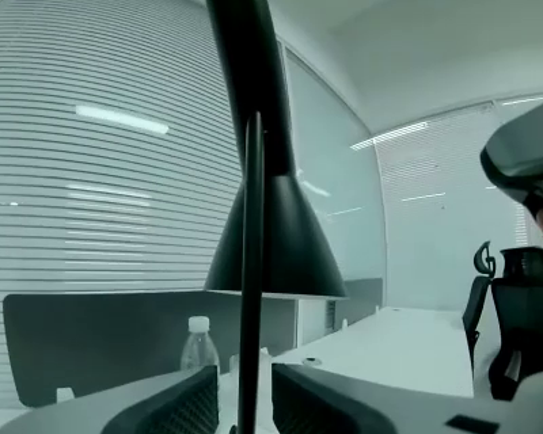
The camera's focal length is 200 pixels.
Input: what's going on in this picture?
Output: a black lamp with a cone-shaped shade stands right in front of a gripper in an office with pale desks, dark dividers, blinds and a black chair.
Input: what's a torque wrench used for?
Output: it's used to tighten a bolt or nut to a specific torque.
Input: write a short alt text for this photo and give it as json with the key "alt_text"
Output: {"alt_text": "wide-angle view from a gripper of a black lamp in an office with pale desks and window blinds"}
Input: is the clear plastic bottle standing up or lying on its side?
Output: it's standing upright.
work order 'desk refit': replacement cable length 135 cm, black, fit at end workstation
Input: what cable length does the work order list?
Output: 135 cm
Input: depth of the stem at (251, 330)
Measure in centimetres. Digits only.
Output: 9.3
